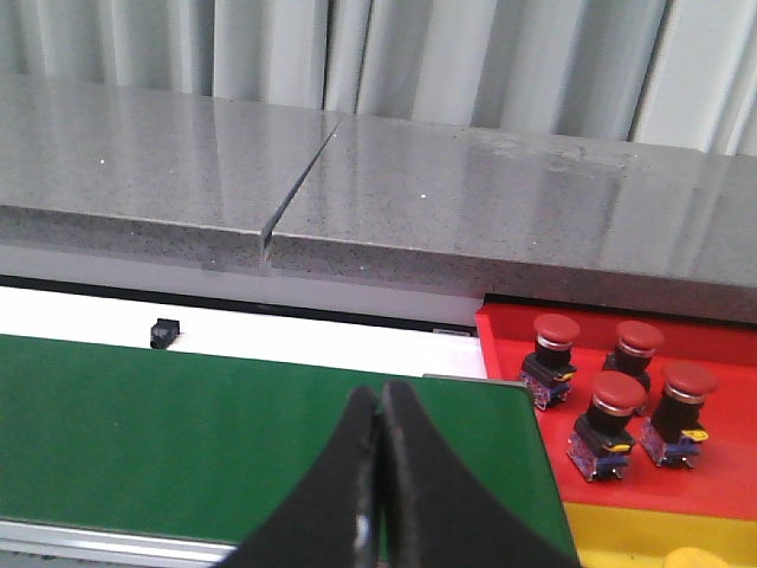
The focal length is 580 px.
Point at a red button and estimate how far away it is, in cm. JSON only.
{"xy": [556, 328], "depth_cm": 47.6}
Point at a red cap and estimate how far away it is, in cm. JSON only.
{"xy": [640, 336], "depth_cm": 47.5}
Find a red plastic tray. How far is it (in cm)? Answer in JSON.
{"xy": [718, 490], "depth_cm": 42.9}
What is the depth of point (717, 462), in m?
0.457
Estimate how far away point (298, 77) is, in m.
1.065
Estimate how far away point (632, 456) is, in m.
0.453
